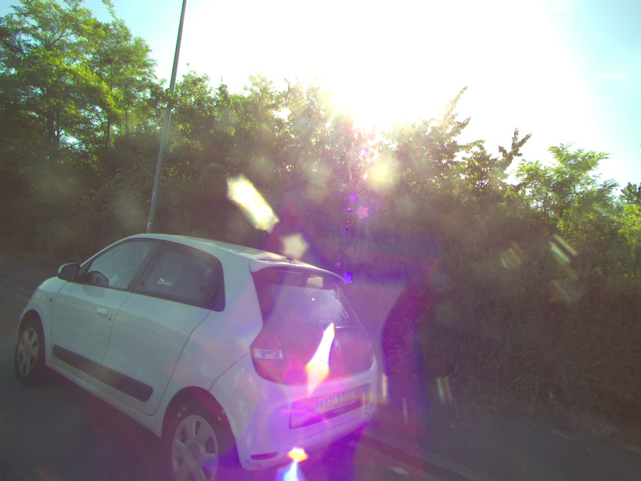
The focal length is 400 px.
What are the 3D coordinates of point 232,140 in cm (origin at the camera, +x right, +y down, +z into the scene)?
(-208, -227, 952)

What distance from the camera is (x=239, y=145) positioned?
10399 mm

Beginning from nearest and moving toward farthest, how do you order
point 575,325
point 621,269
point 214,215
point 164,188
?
point 575,325
point 621,269
point 214,215
point 164,188

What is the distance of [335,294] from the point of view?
10.7 feet

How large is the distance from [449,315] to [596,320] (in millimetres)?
1684

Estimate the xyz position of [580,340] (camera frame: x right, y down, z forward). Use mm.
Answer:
(3015, 1118, 4412)

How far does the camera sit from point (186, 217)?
950 centimetres

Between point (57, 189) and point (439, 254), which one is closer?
point (439, 254)

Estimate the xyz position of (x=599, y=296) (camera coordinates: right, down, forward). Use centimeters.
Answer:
(330, 64, 450)

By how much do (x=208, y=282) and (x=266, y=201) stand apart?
6.30 metres

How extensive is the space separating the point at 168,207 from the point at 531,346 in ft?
33.0

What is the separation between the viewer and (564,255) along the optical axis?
5.85 m

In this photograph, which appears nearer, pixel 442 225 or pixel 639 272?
pixel 639 272

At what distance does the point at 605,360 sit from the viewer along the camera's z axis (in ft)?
14.1

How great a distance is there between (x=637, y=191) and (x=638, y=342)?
60994 mm

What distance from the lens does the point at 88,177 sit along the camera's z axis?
14.2m

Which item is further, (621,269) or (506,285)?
(621,269)

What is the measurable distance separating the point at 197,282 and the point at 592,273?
4790 millimetres

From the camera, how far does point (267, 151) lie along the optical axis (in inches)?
445

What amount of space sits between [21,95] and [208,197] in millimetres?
11743

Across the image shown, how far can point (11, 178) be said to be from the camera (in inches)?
662

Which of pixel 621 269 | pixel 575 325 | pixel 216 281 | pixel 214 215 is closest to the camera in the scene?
pixel 216 281

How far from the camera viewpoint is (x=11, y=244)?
47.0 ft
